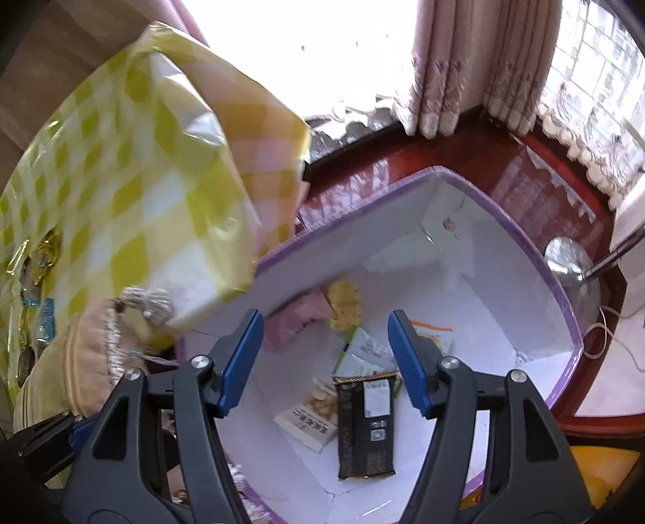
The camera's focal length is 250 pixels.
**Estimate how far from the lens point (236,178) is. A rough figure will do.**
18 cm

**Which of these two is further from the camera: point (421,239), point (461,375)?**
point (421,239)

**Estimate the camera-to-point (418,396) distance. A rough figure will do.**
7 cm

